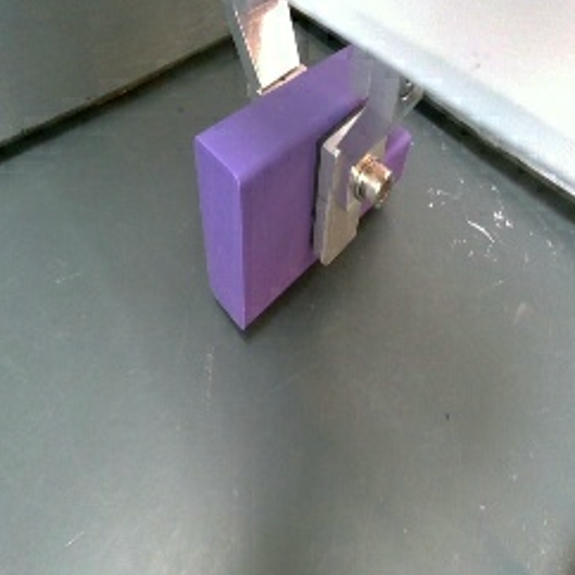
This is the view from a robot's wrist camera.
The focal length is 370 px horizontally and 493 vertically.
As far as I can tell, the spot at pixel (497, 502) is 12.3 centimetres from the camera.
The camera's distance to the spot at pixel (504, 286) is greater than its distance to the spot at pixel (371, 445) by 4.0 centimetres.
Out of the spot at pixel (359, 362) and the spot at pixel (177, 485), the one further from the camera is the spot at pixel (359, 362).
